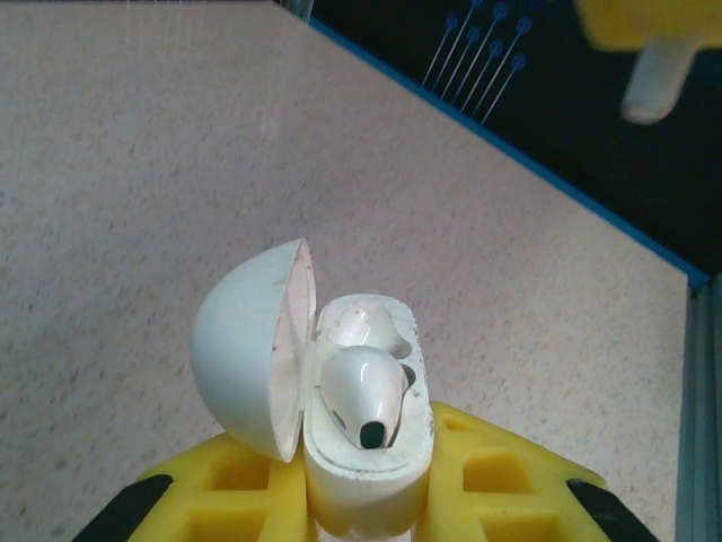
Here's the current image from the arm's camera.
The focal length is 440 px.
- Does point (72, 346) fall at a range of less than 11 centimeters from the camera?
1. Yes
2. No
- 2
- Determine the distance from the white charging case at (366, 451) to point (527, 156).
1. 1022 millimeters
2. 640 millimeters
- 2
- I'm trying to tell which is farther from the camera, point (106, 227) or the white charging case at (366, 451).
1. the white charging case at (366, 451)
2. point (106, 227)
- 2
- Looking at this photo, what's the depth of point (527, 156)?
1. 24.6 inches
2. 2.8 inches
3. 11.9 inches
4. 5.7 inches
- 1
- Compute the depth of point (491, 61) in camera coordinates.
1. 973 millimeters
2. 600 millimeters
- 2
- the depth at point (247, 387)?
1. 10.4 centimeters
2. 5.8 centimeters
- 2
